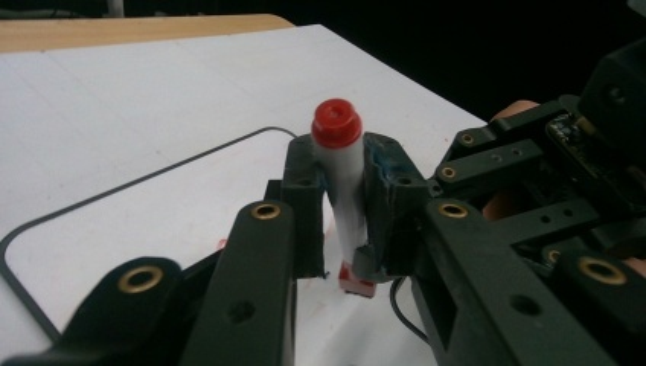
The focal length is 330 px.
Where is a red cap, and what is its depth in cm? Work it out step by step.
Position in the image: (337, 119)
Edge pixels: (337, 99), (337, 147)
Apparent span = 147 - 99 = 48 px
True span ≈ 1.2 cm
Depth = focal length * true span / apparent span = 330 * 1.2 / 48 = 8.2 cm
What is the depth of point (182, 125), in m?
0.259
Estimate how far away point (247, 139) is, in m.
0.268
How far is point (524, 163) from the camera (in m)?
0.137
